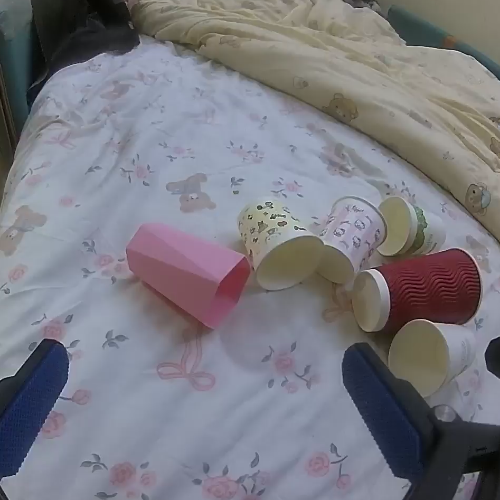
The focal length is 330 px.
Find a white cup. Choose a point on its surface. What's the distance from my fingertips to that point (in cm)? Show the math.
Where the fingertips would meet: pixel (203, 336), depth ≈ 13.1 cm
White cup: pixel (282, 251), depth ≈ 27.1 cm
Forward = object depth − fingertip depth = 27.1 − 13.1 = 14.0 cm
Right of the fingertips ≈ 6.7 cm
Down from the fingertips ≈ -3.5 cm
Distance = √(forward² + right² + down²) = √(14.0² + 6.7² + (-3.5)²) = 15.9 cm
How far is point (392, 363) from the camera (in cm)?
25.7
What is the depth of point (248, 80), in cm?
59.6
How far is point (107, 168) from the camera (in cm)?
37.7
